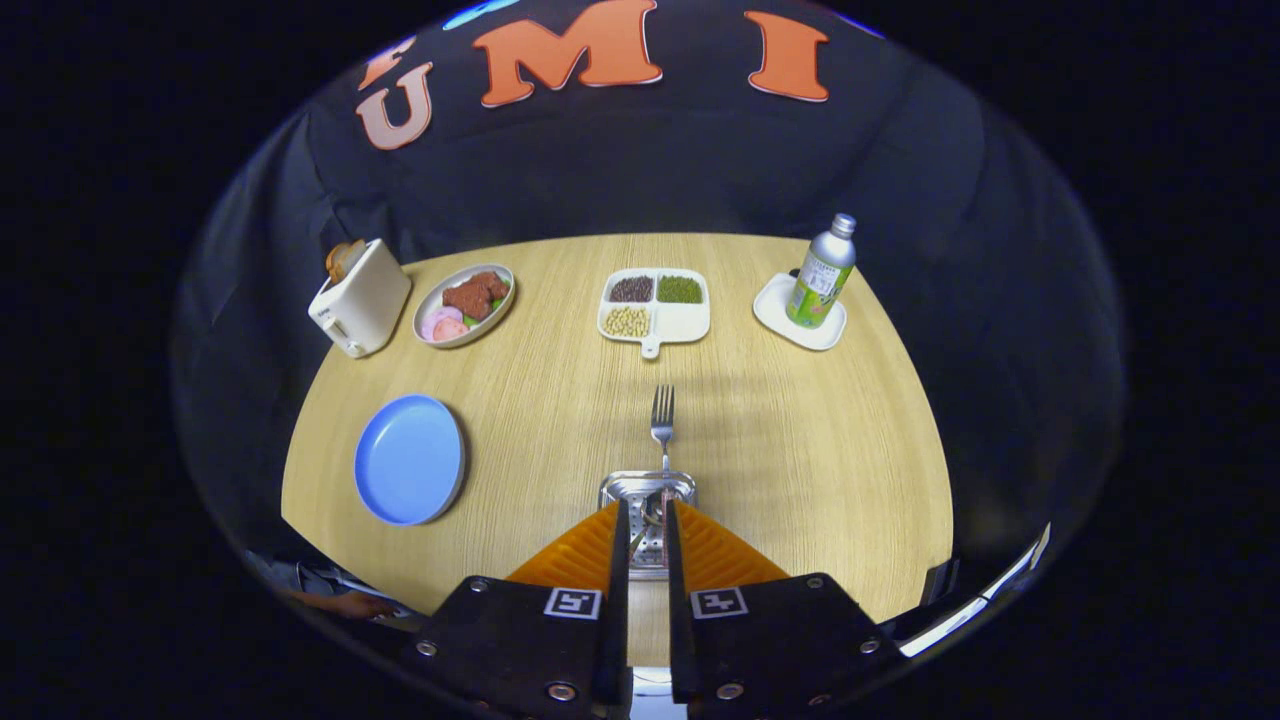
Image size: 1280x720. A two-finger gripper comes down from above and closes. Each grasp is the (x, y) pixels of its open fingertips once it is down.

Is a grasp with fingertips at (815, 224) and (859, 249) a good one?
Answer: Yes

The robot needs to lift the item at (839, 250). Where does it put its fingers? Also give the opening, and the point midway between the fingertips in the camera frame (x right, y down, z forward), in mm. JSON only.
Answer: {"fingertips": [[821, 226], [858, 242]], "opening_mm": 52, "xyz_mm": [233, -194, 314]}

